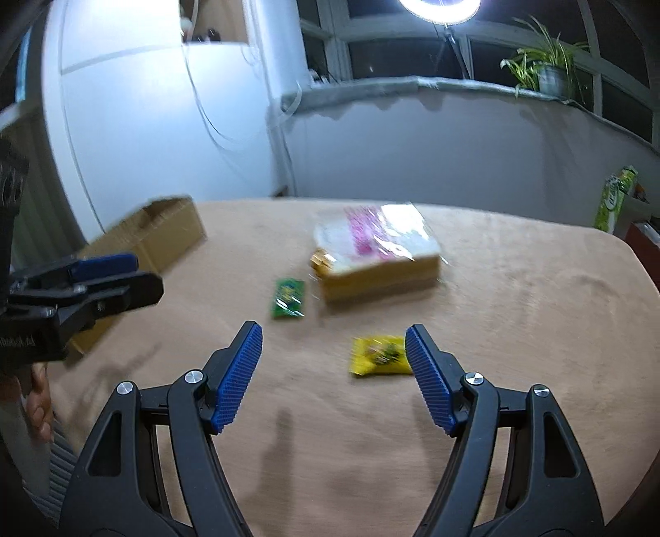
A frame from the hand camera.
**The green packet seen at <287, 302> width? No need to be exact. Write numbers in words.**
Three centimetres

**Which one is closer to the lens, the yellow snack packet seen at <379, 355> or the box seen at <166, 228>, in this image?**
The yellow snack packet

